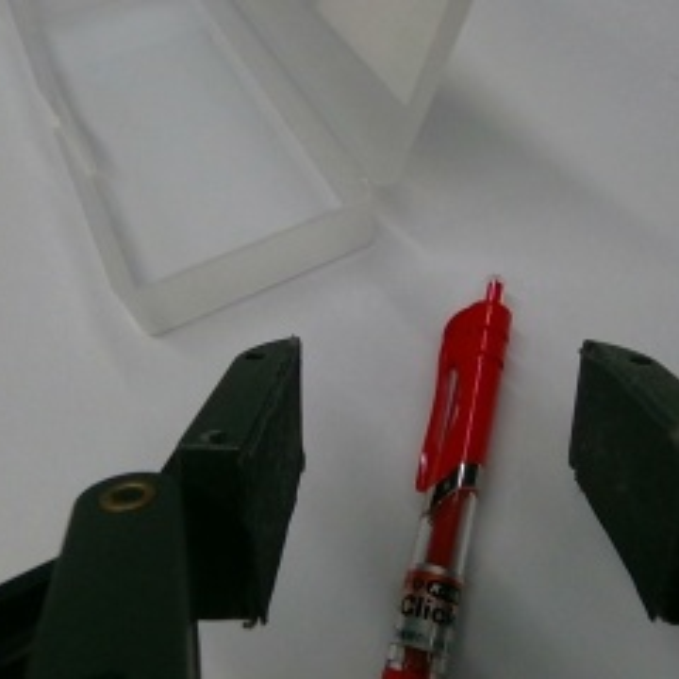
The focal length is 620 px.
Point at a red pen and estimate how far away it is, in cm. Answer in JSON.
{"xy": [468, 363], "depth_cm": 14.7}
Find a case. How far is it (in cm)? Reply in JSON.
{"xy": [239, 106], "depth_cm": 21.6}
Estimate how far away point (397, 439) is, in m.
0.148
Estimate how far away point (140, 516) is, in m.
0.064
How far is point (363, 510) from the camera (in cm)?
14.0
